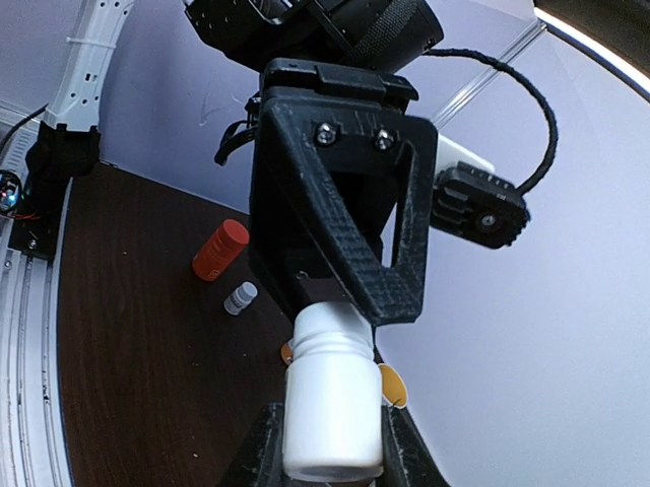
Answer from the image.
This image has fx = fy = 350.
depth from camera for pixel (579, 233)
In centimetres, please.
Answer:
It's roughly 62.7 cm from the lens.
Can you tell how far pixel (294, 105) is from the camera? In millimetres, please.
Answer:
The depth is 105 mm.
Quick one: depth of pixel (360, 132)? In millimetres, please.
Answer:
Around 112 mm.
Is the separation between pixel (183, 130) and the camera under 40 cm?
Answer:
no
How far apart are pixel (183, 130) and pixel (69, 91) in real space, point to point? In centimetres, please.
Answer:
I get 34.7 cm.
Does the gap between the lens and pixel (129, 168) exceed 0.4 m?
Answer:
yes
